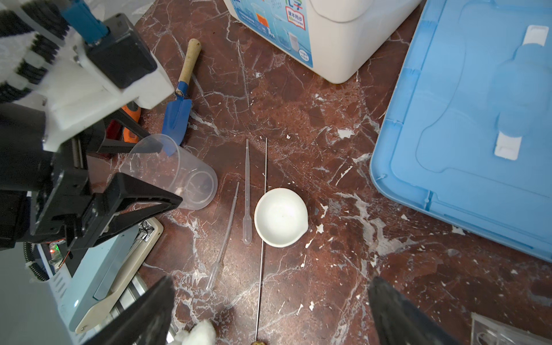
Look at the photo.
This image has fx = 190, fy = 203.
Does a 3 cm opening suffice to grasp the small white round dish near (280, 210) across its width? no
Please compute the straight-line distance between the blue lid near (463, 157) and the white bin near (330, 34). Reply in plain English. Estimated: 19.5 cm.
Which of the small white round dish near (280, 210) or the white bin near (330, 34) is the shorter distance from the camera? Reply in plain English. I'd say the white bin.
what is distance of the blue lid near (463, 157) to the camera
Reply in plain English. It's 21.8 cm away.
